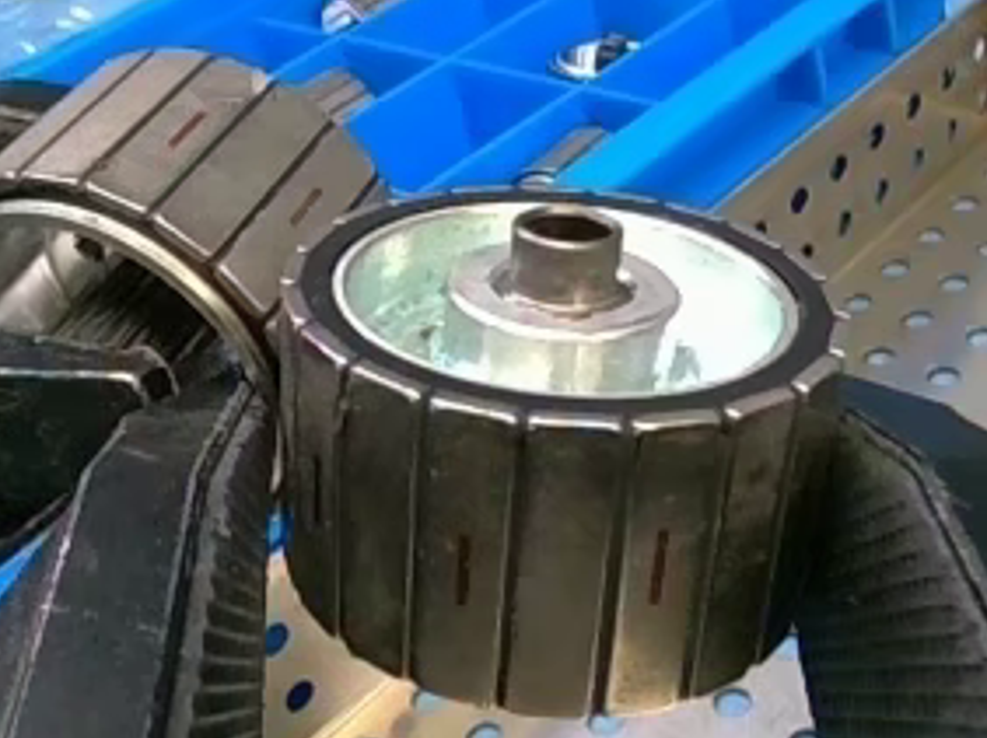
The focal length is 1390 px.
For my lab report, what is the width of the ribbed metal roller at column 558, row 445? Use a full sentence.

Side to side, the width of the ribbed metal roller at column 558, row 445 is about 33 millimetres.

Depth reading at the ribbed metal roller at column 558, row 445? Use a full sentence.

The distance between the lens and the ribbed metal roller at column 558, row 445 is 76 millimetres.

